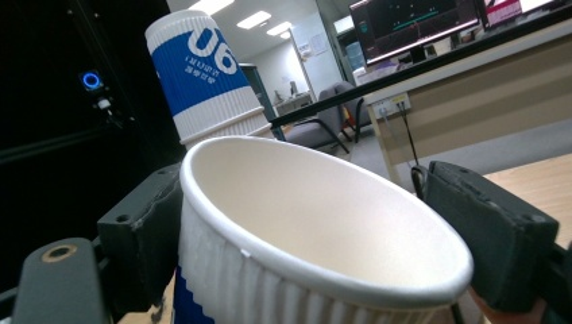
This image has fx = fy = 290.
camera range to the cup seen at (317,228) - 0.10 m.
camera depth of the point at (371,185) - 0.10 m.
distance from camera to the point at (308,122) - 3.60 m.
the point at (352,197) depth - 0.10 m.
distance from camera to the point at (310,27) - 4.71 m.
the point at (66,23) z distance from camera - 1.22 m.
